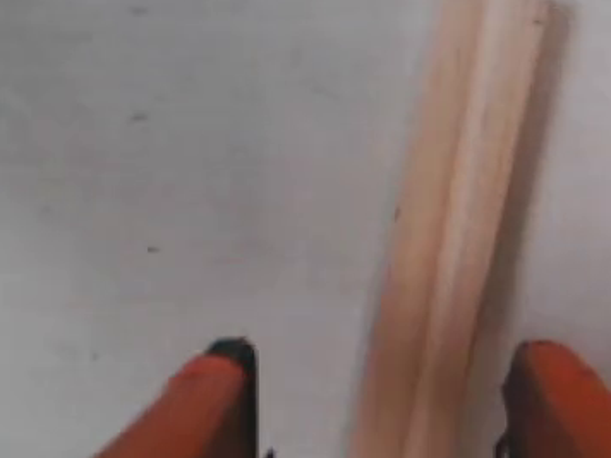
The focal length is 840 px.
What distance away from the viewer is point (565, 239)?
0.458 ft

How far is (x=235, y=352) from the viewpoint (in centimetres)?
11.1

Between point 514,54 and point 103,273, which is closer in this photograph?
point 514,54

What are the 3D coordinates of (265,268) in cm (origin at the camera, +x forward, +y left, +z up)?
(15.3, 0.7, -0.7)

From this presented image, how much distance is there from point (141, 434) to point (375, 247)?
65 mm

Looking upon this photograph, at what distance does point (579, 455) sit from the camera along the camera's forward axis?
86 mm

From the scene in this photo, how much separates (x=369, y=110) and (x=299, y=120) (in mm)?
12

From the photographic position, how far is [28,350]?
16.8 centimetres

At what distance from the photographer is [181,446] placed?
3.51 inches

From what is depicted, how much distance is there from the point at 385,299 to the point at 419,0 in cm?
5.0

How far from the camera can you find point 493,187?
0.432ft

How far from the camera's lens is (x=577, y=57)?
5.22 inches

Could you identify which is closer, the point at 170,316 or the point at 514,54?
the point at 514,54

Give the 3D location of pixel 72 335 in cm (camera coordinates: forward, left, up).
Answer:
(16.5, 4.3, -2.0)

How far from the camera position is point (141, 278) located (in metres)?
0.159

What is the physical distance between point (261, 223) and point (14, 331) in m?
0.053

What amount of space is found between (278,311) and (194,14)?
2.13 inches

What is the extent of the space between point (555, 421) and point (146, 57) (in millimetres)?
94

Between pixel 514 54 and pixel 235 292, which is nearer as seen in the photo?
pixel 514 54

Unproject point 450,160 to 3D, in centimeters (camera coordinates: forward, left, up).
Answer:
(13.4, -2.3, 1.1)

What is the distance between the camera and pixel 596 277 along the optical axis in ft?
0.459
